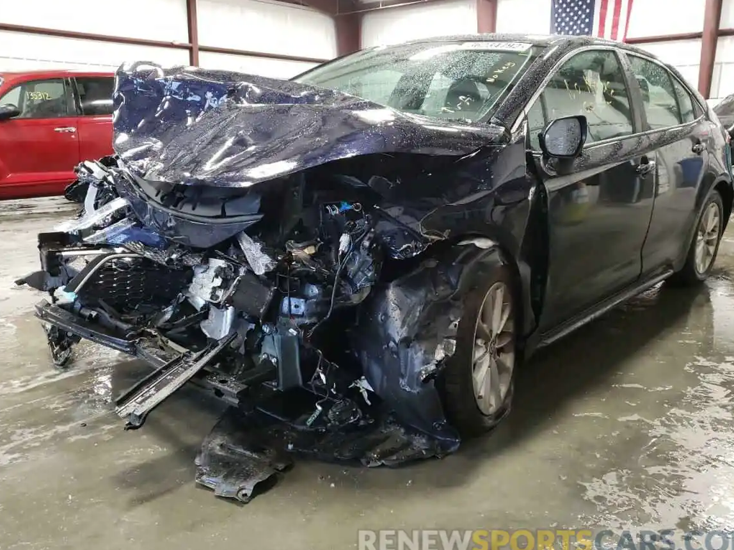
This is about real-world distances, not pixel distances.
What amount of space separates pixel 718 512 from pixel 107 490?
1973 mm

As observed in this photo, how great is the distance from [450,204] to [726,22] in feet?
44.1

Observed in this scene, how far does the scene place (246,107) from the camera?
232 cm

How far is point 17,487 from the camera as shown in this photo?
217 centimetres

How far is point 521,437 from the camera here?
2529 mm

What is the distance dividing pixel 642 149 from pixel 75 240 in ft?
8.93

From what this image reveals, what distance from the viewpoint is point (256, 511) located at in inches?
79.9

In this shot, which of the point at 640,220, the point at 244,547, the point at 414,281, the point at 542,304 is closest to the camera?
the point at 244,547

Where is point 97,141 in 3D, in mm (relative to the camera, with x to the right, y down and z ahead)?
(-3332, -1651, 8035)

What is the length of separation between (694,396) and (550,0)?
1422cm

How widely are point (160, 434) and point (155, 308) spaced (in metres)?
0.51

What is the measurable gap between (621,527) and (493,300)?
86 cm

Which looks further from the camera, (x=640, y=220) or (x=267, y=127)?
(x=640, y=220)

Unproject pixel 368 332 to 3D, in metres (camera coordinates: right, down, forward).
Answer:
(0.01, 0.20, 2.29)

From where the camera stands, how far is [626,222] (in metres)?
3.11

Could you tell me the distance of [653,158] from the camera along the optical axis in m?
3.29

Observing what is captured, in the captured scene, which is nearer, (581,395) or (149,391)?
(149,391)

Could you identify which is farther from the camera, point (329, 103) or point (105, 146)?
point (105, 146)

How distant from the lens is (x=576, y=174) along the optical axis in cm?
269

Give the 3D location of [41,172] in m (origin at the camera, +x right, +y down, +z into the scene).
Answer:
(-3.84, -1.21, 7.68)

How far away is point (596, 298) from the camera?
10.3 feet

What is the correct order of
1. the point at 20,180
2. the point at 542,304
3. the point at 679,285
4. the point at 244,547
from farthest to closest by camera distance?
the point at 20,180
the point at 679,285
the point at 542,304
the point at 244,547

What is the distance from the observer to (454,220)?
87.7 inches
